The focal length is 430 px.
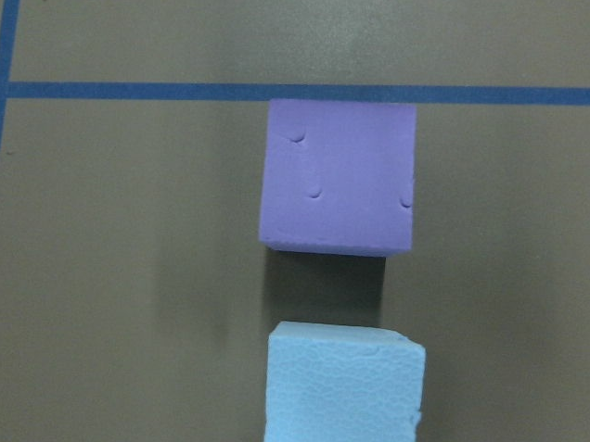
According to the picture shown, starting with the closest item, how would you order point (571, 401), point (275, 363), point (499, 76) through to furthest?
point (275, 363) → point (571, 401) → point (499, 76)

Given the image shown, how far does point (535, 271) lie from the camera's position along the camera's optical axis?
0.23 meters

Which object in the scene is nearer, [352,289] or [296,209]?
[296,209]

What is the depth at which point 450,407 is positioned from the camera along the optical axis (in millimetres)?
224

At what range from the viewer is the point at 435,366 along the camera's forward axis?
0.744 ft

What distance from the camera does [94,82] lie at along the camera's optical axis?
0.826 feet

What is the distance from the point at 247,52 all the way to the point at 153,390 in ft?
0.65

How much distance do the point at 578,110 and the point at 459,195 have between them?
0.08 meters

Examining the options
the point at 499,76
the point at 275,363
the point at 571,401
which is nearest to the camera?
the point at 275,363

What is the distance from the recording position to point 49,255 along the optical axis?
24.0 cm

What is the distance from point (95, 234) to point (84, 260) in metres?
0.01

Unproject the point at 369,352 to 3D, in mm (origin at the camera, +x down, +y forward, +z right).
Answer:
(54, 175, 30)

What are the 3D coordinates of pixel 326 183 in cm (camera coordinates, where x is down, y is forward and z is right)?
(-1.6, 18.0, 1.3)

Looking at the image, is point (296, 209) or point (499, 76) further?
point (499, 76)

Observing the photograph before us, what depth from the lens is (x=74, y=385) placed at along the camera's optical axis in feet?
0.76

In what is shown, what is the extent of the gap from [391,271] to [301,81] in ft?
0.40

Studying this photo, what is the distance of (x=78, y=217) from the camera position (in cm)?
24.2

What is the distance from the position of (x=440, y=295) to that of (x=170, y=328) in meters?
0.15

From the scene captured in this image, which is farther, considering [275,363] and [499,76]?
[499,76]

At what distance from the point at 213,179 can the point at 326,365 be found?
0.398 ft

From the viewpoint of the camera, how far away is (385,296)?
0.761 feet

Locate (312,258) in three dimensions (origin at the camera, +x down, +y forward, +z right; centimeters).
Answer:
(2.1, 23.4, 0.9)

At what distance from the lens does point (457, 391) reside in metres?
0.23
